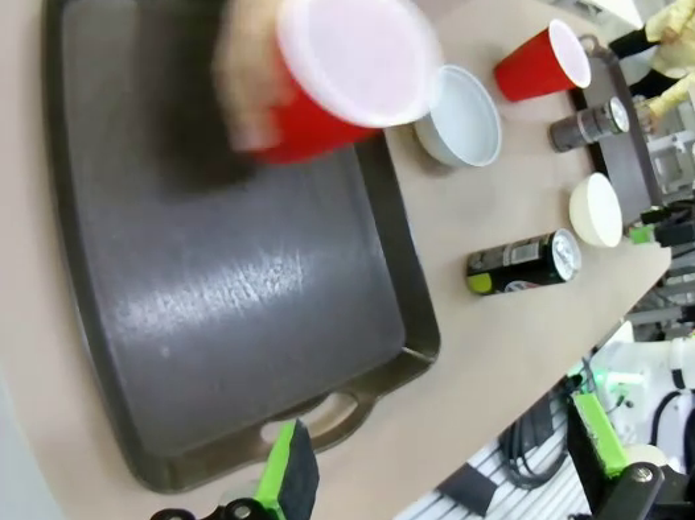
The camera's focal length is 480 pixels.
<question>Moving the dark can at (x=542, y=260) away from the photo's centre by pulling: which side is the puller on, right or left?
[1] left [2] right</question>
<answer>2</answer>
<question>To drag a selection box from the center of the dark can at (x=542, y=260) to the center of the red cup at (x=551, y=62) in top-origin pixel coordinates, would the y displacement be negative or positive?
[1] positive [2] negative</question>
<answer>2</answer>
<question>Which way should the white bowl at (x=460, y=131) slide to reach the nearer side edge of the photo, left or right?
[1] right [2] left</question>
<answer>1</answer>
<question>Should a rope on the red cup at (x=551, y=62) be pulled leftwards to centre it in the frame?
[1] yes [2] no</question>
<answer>1</answer>
